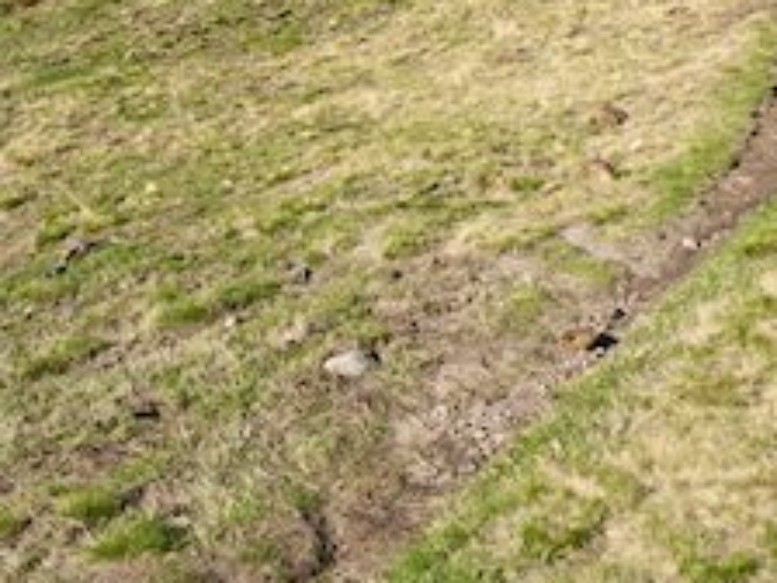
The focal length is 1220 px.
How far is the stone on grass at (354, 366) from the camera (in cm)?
717.2
